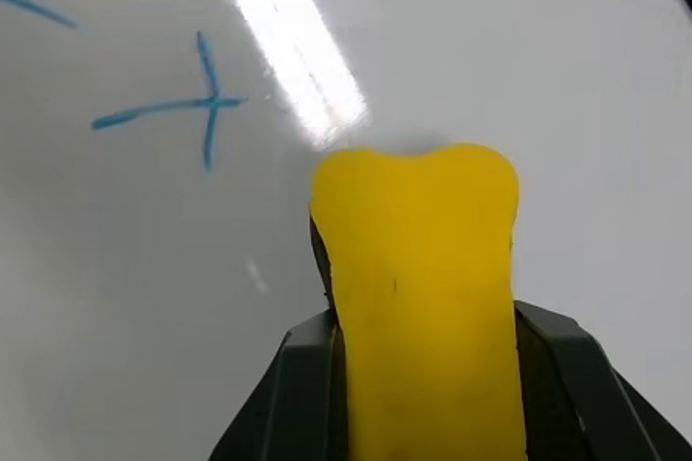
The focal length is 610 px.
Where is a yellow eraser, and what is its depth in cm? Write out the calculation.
Pixel: (412, 228)
Edges: (347, 374), (517, 364)
Apparent size = sqrt((517 - 347)**2 + (374 - 364)**2) = 170 px
Actual size ~ 2.4 cm
Depth = focal length * actual size / apparent size = 610 * 2.4 / 170 = 8.6 cm
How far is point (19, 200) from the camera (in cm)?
12.1
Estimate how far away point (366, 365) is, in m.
0.084
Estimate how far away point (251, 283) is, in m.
0.124
